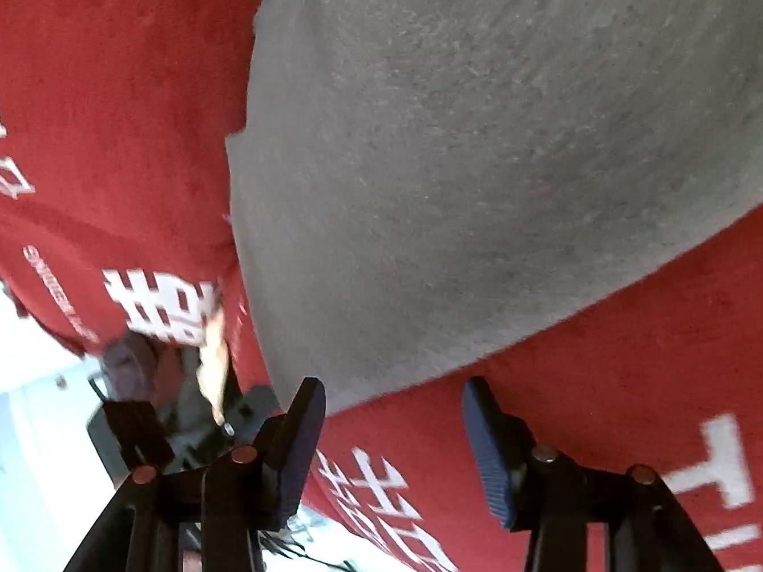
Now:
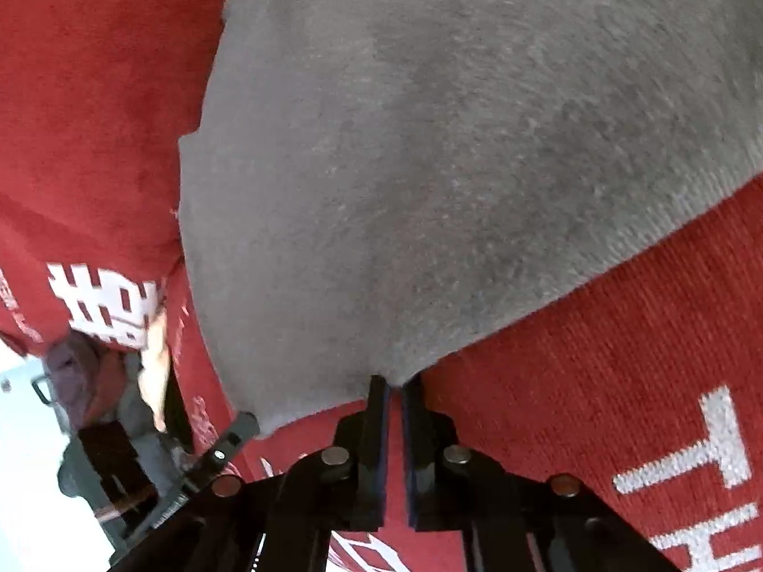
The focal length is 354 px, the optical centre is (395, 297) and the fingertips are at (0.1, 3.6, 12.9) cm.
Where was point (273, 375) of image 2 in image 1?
[315, 369]
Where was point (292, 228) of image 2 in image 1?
[330, 232]
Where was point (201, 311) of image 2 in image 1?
[253, 308]
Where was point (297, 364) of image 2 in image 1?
[336, 359]
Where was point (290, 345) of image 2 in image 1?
[330, 341]
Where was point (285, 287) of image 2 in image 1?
[325, 286]
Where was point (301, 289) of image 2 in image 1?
[338, 289]
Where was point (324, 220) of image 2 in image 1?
[356, 227]
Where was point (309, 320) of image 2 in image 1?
[346, 318]
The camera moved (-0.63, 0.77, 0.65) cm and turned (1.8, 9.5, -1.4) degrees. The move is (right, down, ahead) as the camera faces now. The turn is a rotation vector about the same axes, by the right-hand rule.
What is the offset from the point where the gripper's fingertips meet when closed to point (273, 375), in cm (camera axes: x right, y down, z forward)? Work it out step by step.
Same point in image 1: (315, 369)
Lens distortion: too large to triangulate
Estimated depth ≈ 18.3 cm
Right of the camera ≈ -6.8 cm
Down from the camera ≈ 4.3 cm
From the fingertips = (right, down, depth) − fingertips = (-6.8, 4.3, 18.3) − (0.1, 3.6, 12.9) = (-6.9, 0.7, 5.4) cm
Is that point where the fingertips would close? no
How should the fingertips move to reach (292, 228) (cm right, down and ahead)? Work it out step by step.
Same point in image 1: (330, 232)
Lens distortion: too large to triangulate
Estimated depth ≈ 14.3 cm
Right of the camera ≈ -4.4 cm
Down from the camera ≈ -2.9 cm
From the fingertips = (right, down, depth) − fingertips = (-4.4, -2.9, 14.3) − (0.1, 3.6, 12.9) = (-4.5, -6.5, 1.4) cm
Is that point where the fingertips would close? no
